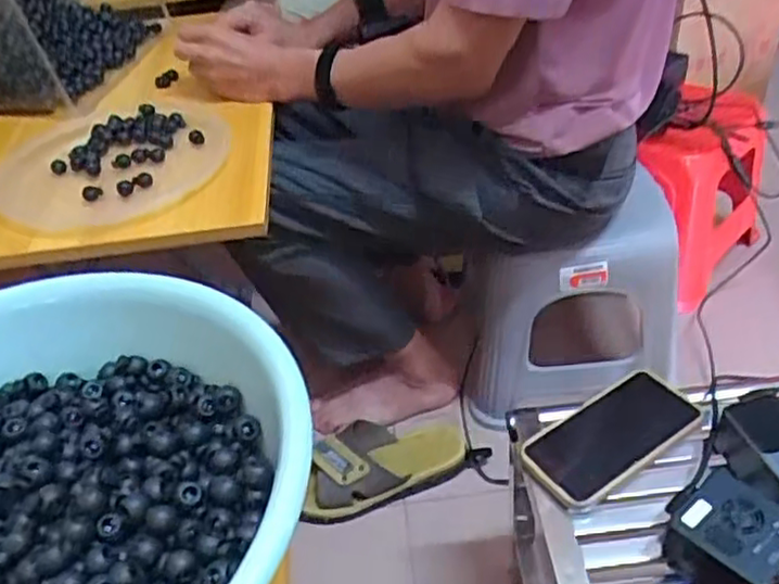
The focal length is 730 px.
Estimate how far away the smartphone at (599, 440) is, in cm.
67.5
